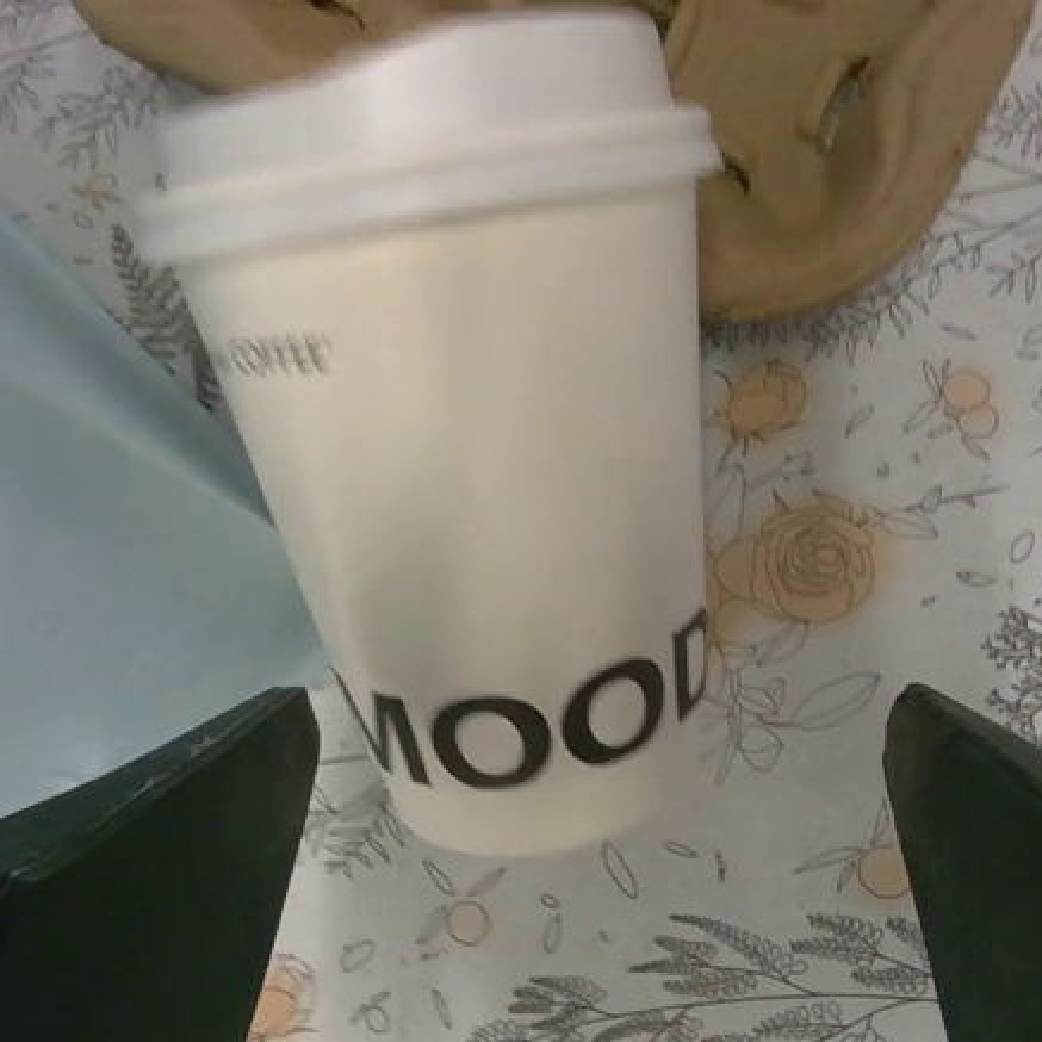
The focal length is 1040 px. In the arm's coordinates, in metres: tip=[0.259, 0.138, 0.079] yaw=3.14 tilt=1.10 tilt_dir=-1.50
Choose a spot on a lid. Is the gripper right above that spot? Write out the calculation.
Lid: at (511, 108)
Spot straight below the gripper: (613, 721)
Offset right in the picture ≈ -0.005 m
Offset up in the picture ≈ 0.074 m
Picture right, in the arm's axes = (cos(yaw), sin(yaw)) = (cos(3.14), sin(3.14)) = (-1.000, 0.002)
Picture up, in the arm's axes = (-sin(yaw), cos(yaw)) = (-0.002, -1.000)
Move = offset right × picture right + offset up × picture up = -0.005 × (-1.000, 0.002) + 0.074 × (-0.002, -1.000) = (0.005, -0.074) m
Goal = tip + move = (0.259, 0.138) + (0.005, -0.074) = (0.264, 0.064) m
Length of the move = √(0.005² + (-0.074)²) = 0.074 m
Lined up (within 0.02 m)? 0.074 ≥ 0.02, so no
